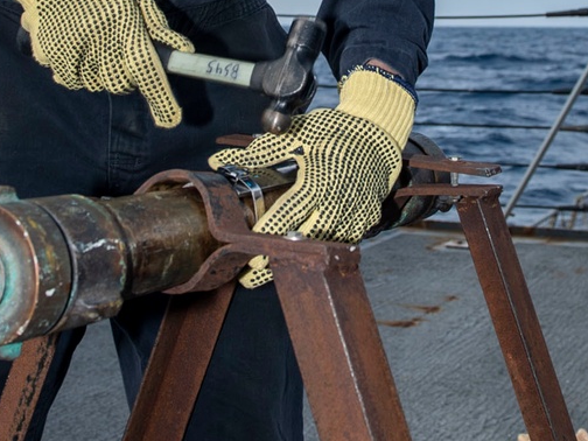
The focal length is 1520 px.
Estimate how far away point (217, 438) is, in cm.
162.2
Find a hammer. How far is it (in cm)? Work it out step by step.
Position in the image: (252, 74)
Endpoints: (21, 53), (312, 77)
Size in pixels = √((312 - 21)² + (77 - 53)²) = 292 px
Actual size ≈ 26.3 cm
Depth = focal length · actual size / size in pixels = 1520 · 26.3 / 292 = 136.9 cm
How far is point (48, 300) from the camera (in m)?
1.089
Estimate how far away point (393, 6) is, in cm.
165.0
